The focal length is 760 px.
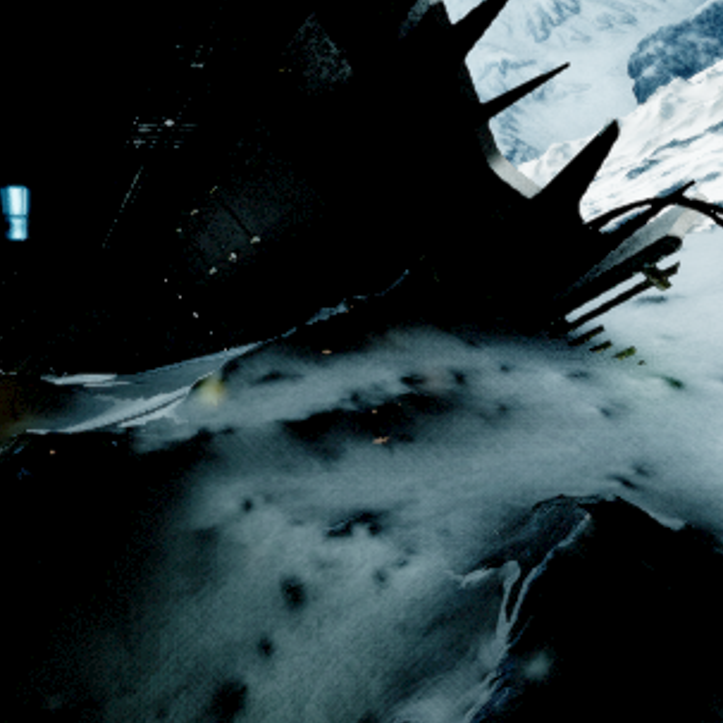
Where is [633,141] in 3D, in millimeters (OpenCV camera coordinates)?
(5185, -4196, 15387)

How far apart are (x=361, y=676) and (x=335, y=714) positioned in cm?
9

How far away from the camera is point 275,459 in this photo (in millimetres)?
2146

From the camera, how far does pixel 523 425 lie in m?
2.56

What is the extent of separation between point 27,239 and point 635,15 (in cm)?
2152

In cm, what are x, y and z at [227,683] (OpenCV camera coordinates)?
(-28, 68, 155)

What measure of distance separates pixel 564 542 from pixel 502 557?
0.19m

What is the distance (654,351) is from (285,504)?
6.58 ft

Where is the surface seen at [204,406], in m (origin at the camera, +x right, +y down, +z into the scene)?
(-0.50, 0.15, 2.35)

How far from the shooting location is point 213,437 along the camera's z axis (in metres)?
2.18

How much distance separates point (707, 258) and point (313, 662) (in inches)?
147

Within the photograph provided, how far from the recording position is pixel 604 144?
9.40 feet

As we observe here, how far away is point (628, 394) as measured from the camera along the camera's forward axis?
2.85m

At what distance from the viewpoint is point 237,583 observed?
175 centimetres

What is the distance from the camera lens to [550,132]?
67.9ft

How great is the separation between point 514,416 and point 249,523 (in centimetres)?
109

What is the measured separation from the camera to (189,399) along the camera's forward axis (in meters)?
2.41

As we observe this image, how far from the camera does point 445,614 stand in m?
1.47

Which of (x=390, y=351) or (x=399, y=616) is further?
(x=390, y=351)
